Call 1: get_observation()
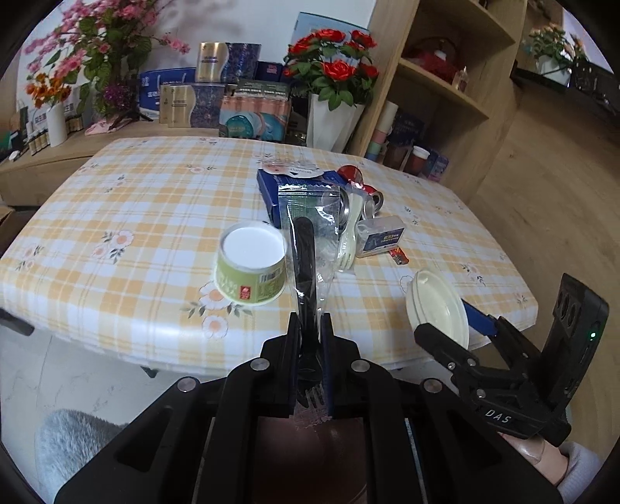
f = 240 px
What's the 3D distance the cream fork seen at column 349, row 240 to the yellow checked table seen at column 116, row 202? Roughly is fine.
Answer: 15 in
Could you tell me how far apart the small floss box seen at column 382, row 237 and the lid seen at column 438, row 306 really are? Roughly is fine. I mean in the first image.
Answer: 6 in
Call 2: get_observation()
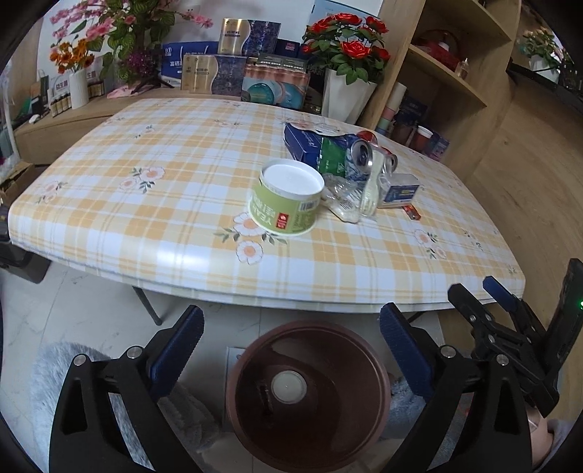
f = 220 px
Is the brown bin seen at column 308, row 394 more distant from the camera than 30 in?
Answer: no
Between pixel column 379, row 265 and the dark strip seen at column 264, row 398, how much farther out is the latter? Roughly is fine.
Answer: 7 in
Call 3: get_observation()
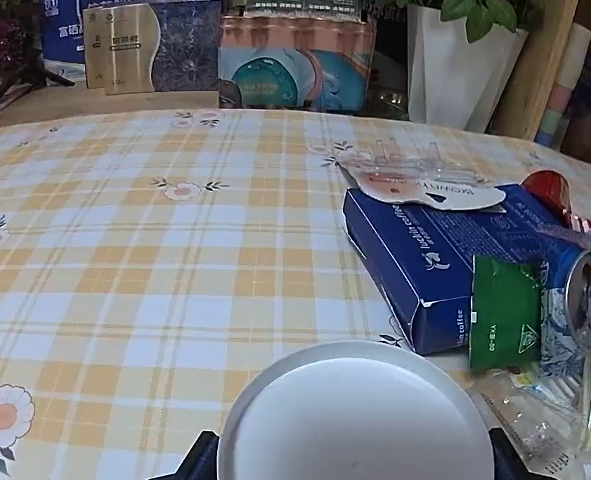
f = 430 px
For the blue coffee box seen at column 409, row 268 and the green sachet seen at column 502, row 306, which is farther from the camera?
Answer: the blue coffee box
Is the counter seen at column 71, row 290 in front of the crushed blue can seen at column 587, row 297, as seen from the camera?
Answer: no
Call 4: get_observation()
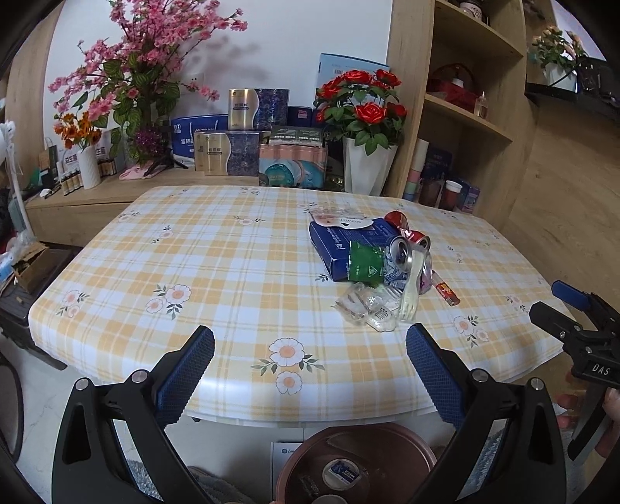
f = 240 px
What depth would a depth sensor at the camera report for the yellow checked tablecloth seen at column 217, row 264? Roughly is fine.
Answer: 14 in
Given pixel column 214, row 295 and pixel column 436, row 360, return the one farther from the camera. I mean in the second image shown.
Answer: pixel column 214, row 295
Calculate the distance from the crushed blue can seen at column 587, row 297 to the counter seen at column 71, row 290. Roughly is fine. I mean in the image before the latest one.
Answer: 12 in
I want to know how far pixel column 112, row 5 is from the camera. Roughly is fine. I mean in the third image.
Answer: 25 in
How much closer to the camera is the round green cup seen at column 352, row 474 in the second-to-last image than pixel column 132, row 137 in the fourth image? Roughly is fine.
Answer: 24 in
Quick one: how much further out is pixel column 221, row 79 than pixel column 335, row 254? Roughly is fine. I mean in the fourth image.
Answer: 16 in
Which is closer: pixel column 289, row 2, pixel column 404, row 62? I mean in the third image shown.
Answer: pixel column 289, row 2
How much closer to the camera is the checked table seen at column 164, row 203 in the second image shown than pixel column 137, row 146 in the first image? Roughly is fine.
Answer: 9 in
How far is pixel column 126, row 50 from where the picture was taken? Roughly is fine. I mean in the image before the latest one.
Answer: 26 in
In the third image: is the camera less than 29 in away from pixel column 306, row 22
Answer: yes
